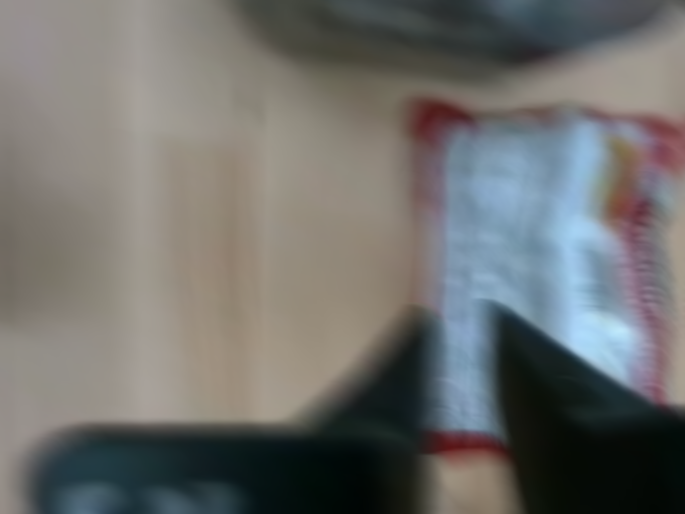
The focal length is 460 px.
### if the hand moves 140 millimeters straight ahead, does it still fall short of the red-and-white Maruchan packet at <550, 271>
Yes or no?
No.

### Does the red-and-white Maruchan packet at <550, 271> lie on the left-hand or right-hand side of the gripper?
Right.

